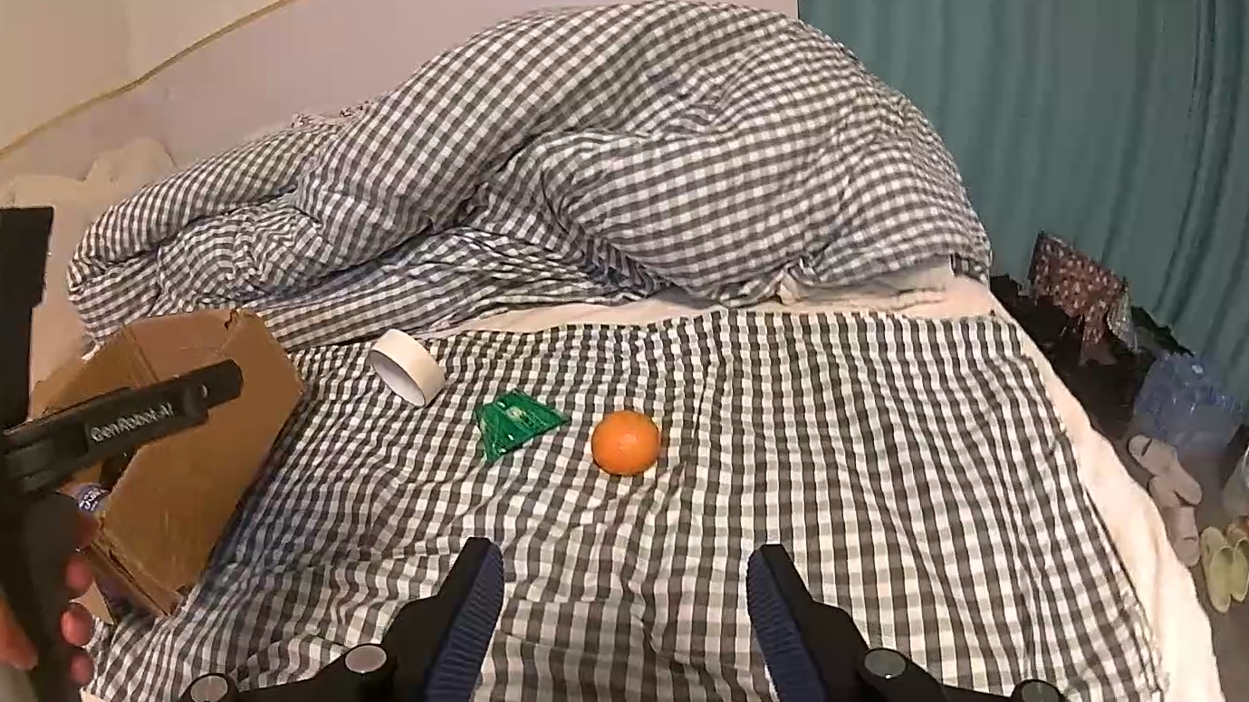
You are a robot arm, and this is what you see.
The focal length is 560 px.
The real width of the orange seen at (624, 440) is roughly 55mm.
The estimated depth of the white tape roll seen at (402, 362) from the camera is 500mm.
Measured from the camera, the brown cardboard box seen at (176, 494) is 344mm away.
